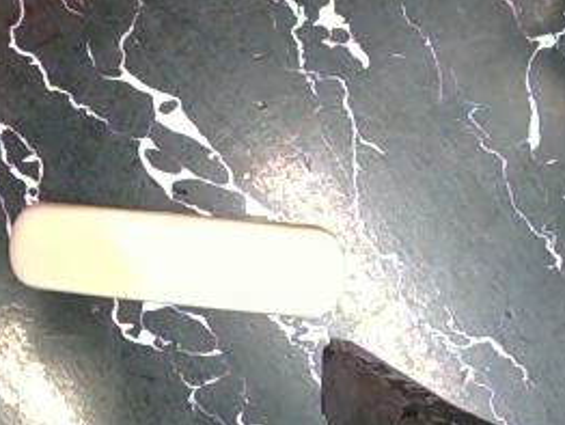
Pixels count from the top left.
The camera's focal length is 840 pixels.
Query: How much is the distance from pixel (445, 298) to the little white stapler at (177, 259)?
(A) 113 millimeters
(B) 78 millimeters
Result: (A) 113 millimeters
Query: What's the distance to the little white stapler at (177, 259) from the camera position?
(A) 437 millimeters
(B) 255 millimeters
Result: (B) 255 millimeters
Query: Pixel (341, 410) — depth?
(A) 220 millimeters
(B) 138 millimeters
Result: (B) 138 millimeters
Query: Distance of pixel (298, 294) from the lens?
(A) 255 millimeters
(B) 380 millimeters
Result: (A) 255 millimeters
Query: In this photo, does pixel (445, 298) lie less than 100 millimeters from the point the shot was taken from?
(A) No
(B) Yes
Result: (A) No
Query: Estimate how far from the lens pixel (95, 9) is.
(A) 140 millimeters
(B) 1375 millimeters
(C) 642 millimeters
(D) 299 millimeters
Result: (D) 299 millimeters
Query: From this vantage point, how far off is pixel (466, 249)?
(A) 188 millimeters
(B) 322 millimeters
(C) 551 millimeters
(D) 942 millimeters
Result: (B) 322 millimeters
